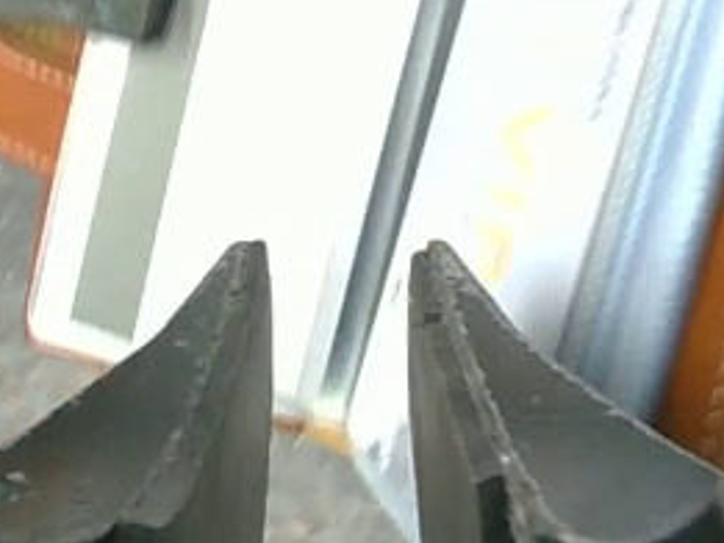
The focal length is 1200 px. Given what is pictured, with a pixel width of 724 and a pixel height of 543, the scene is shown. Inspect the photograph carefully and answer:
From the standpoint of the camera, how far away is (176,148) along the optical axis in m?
0.201

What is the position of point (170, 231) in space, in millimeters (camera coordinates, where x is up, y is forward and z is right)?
(7, 202, -32)

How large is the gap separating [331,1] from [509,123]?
4.0cm

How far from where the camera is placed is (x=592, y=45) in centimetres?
15.5

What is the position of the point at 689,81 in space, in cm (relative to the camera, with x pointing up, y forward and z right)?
(2.3, 14.2, 3.9)

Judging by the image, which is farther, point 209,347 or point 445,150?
point 445,150

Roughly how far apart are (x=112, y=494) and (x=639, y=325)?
0.087 meters

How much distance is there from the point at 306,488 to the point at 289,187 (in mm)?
133

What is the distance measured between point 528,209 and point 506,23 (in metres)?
0.028

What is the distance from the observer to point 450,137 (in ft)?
0.579

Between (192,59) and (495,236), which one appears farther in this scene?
(192,59)

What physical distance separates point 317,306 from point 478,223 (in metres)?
0.035

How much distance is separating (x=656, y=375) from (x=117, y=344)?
3.84 inches

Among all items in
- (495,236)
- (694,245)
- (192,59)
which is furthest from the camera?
(192,59)

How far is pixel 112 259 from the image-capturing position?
206 millimetres

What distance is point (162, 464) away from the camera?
0.083 m

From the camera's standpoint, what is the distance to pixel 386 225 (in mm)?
188

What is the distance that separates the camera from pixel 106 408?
0.094 meters

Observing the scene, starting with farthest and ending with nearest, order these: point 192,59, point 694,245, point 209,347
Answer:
point 192,59
point 694,245
point 209,347

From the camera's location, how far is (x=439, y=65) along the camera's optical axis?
18.4 centimetres

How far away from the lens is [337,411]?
0.194 metres

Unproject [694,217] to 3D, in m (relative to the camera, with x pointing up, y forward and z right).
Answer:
(0.007, 0.143, 0.040)
